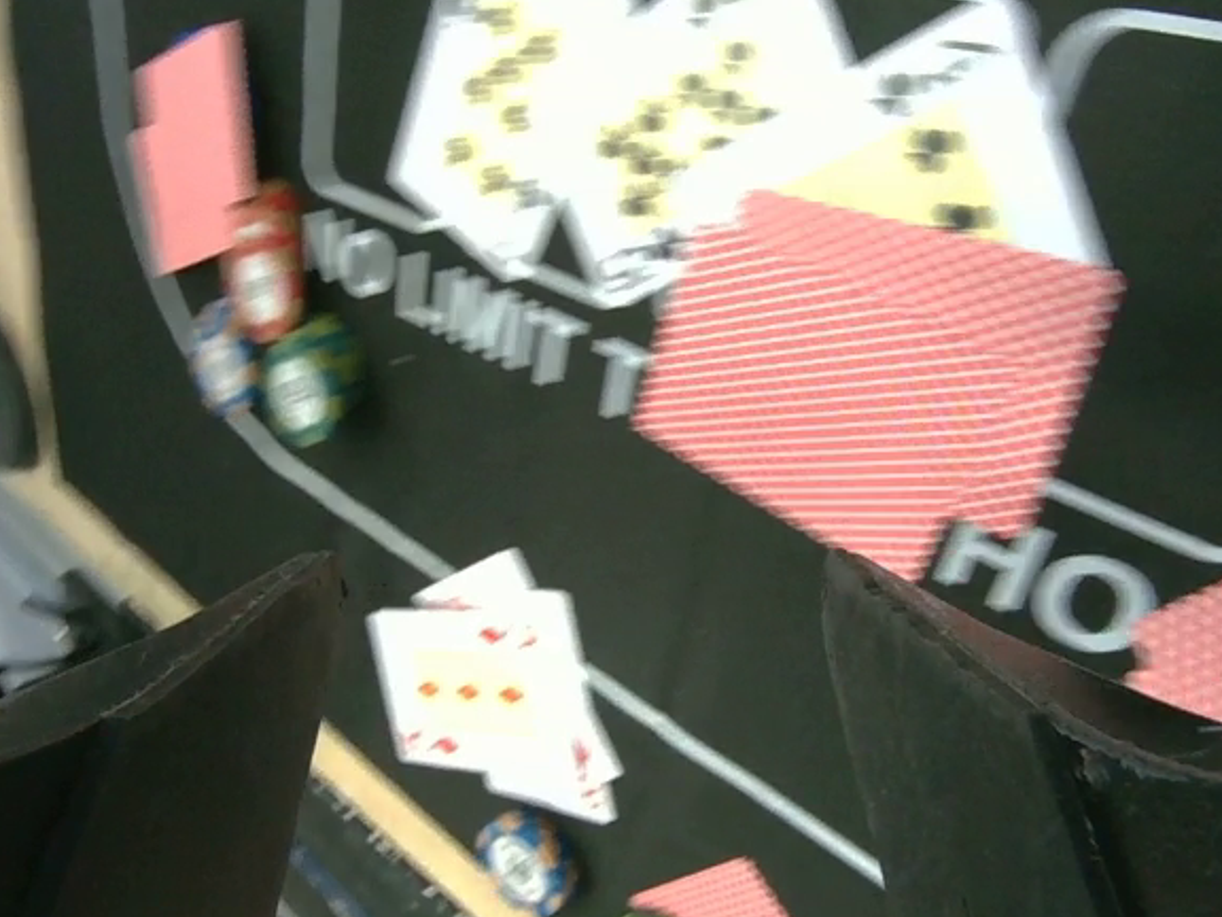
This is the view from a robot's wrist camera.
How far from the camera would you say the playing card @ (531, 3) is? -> 25.4 cm
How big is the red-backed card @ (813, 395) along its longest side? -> 8.8 cm
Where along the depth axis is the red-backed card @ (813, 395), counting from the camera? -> 23.1 cm
